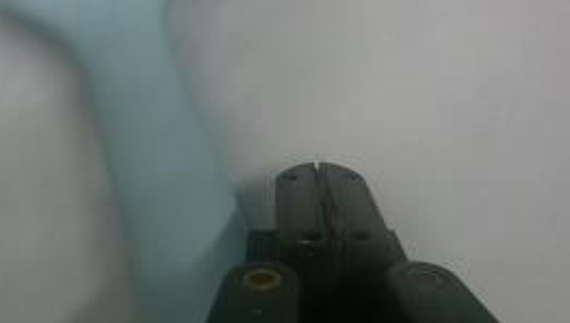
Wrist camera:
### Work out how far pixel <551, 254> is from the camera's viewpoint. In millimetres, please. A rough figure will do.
124

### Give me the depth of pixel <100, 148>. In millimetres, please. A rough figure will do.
119

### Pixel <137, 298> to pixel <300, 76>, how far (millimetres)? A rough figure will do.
70

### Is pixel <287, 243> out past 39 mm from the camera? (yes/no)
Yes

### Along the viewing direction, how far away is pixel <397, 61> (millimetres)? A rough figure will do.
130

